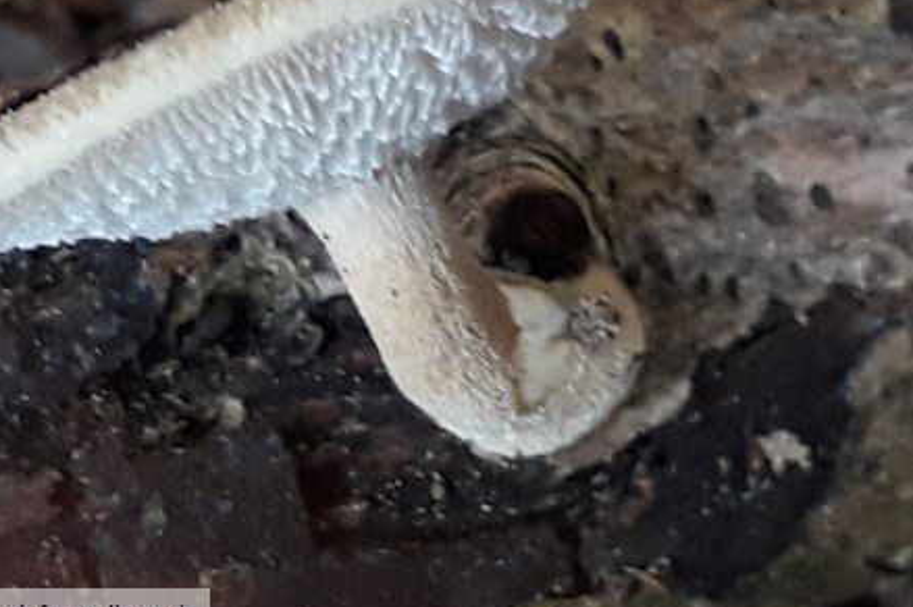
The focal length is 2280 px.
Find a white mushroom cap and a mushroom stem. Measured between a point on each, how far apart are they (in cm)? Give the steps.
White mushroom cap: pixel (275, 88), depth ≈ 9.9 cm
Mushroom stem: pixel (468, 321), depth ≈ 12.0 cm
Offset across the image ≈ 1.5 cm
Depth offset = 12.0 − 9.9 = 2.1 cm
Distance = √(offset across the image² + depth offset²) = √(1.5² + 2.1²) = 2.6 cm
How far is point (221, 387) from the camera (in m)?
0.128
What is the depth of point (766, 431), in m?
0.128
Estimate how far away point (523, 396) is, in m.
0.124
